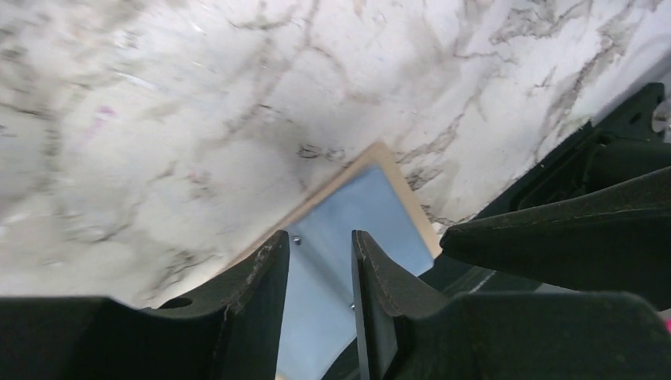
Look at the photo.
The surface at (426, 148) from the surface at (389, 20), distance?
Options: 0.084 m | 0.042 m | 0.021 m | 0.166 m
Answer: 0.084 m
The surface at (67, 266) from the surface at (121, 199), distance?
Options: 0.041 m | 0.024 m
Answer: 0.041 m
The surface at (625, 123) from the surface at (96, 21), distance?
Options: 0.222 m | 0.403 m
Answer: 0.403 m
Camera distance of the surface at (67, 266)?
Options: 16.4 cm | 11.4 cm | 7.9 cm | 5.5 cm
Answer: 16.4 cm
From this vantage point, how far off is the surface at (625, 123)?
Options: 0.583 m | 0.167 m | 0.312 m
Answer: 0.312 m
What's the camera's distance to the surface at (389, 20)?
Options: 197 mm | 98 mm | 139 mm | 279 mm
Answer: 197 mm
